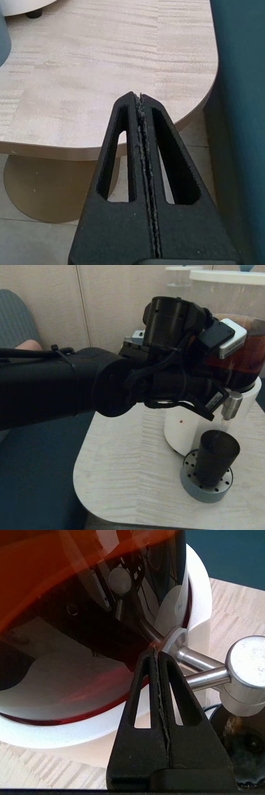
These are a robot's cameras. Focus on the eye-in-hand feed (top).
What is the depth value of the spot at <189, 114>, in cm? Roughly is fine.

32 cm

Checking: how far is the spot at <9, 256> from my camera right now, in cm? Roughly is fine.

98 cm

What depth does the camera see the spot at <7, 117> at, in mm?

300 mm

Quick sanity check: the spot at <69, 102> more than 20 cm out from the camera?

yes

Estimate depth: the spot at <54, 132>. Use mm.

292 mm

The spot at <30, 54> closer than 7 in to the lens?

no

